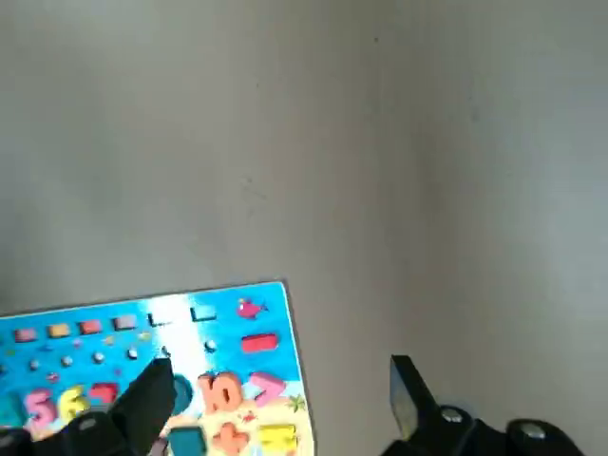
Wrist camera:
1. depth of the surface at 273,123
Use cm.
31.0 cm
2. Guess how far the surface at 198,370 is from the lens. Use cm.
35.1 cm
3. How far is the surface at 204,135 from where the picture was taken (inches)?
12.5 in
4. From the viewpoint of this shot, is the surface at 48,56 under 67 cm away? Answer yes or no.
Yes
